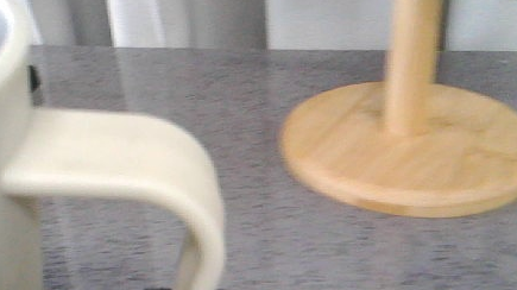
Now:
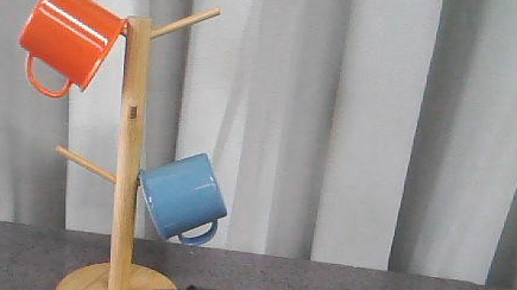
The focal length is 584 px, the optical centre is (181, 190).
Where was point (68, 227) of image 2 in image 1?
[274, 46]
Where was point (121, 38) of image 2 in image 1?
out of view
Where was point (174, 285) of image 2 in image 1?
[510, 109]
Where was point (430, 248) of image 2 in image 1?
out of view
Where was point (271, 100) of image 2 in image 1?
out of view
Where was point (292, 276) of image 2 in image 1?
out of view
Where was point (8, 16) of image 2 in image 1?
out of view
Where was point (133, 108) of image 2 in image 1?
out of view
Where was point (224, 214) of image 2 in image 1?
out of view
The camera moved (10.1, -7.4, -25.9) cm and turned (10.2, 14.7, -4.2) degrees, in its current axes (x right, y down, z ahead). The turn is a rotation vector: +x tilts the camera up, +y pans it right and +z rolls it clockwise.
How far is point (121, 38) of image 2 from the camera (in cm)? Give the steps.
Match in image 1: out of view, so can't triangulate
Estimated depth ~ 63.3 cm
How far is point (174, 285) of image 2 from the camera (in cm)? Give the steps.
Match in image 1: (510, 109)
Lens distortion: small
With the camera's turn undone = (510, 109) rotated by (-10.2, -14.7, 4.2) degrees = (334, 233)
Shift in x = 334 - 174 = 160 px
Pixels from centre = 334 - 181 = 153 px
Depth = (focal length * move right - pixels from centre * move ahead) / shift = (584 * 10.1 - 153 * (-25.9)) / 160 = (5898.4 - (-3962.7)) / 160 = 9861.1 / 160 = 61.6 cm
